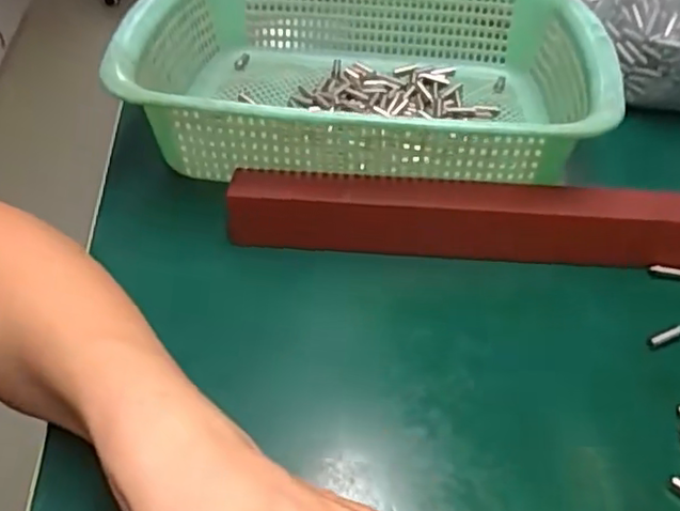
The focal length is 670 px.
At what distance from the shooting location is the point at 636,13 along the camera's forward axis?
46.1 centimetres

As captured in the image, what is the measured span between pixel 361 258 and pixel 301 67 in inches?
8.23

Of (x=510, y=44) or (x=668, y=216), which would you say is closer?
(x=668, y=216)

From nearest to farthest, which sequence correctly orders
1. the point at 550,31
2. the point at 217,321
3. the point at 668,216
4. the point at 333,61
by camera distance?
1. the point at 668,216
2. the point at 217,321
3. the point at 550,31
4. the point at 333,61

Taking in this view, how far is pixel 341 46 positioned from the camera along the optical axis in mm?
529

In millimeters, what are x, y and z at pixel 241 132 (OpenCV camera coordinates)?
(-54, -68, 369)

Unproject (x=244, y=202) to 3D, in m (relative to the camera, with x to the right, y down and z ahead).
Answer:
(-0.052, -0.029, 0.370)

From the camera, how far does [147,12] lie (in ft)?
1.411

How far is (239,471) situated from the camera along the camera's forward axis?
211 mm

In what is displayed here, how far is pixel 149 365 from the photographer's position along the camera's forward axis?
0.249 metres

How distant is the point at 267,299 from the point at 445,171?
0.128 meters

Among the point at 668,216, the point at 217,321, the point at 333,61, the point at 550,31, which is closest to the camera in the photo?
the point at 668,216

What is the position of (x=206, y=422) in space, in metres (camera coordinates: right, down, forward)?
(-0.044, 0.055, 0.225)

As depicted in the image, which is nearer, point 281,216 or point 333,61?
point 281,216

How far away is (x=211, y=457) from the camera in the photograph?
8.42 inches

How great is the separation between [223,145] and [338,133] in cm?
6.7

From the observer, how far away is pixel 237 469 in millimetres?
212

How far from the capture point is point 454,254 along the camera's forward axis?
38.8 cm

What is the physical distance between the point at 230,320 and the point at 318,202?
9.2 cm

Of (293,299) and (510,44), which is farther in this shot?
(510,44)

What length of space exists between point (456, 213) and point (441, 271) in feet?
0.132

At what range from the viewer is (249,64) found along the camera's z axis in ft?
1.729

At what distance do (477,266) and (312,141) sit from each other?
0.393 feet
